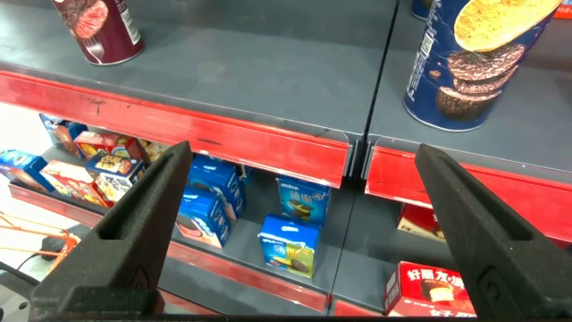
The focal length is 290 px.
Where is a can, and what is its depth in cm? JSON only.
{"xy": [481, 34], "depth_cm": 17.3}
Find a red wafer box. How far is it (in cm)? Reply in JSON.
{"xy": [425, 292], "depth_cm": 42.6}
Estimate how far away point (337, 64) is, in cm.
30.3
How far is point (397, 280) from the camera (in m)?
0.455
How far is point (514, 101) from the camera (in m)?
0.247
